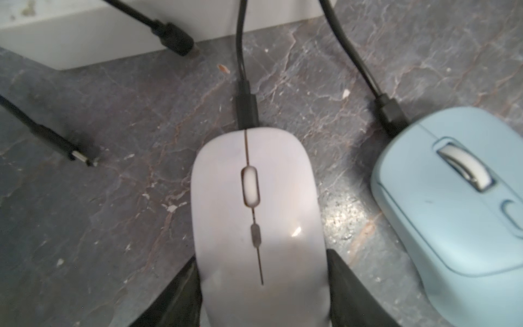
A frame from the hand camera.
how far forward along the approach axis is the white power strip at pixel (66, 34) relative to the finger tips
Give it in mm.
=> 27 mm
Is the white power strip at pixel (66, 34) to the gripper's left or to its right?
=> left
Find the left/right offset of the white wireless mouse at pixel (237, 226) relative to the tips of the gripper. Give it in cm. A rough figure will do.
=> 1 cm to the left
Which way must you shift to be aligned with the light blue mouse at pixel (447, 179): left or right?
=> right
